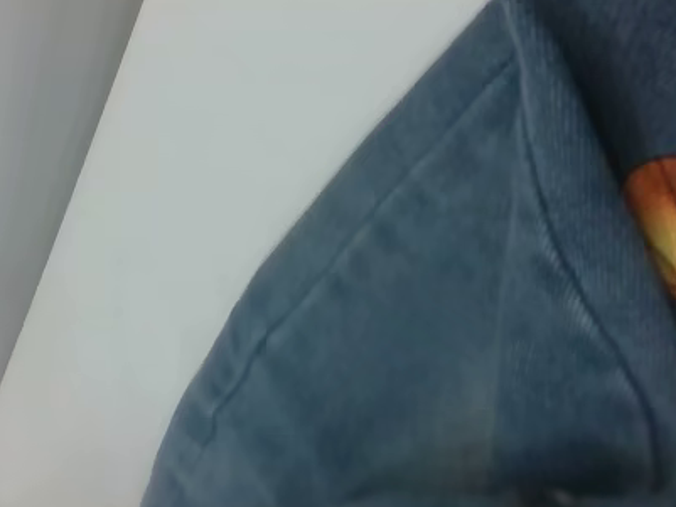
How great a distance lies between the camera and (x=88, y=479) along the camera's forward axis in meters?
0.531

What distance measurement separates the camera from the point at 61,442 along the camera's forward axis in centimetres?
54.6

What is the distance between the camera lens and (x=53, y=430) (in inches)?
21.65

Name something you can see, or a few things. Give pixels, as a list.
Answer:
- leg [435,374]

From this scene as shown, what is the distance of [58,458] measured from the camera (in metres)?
0.562

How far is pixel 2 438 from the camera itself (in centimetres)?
64.1
